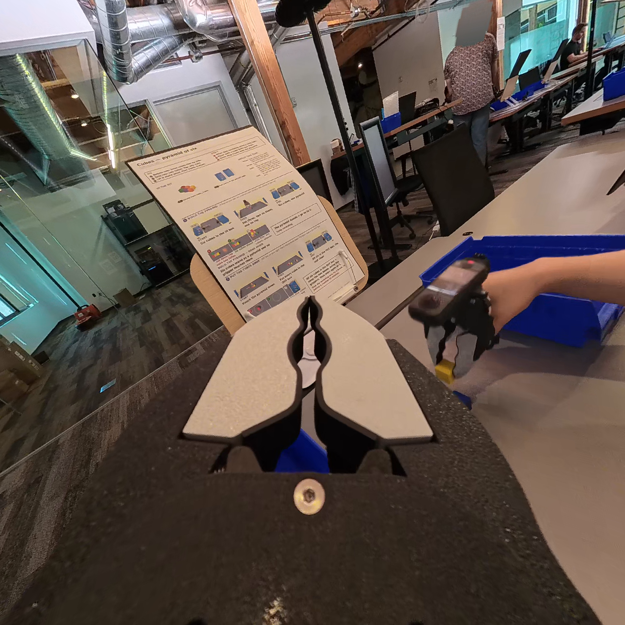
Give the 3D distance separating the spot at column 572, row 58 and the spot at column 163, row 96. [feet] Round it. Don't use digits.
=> Twenty feet
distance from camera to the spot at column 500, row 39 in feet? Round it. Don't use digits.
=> Fourteen feet
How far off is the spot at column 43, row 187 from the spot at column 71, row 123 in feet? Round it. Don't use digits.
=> Five feet
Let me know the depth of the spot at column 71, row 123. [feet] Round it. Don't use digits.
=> Thirteen feet
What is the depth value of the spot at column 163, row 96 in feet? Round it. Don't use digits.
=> Ten feet
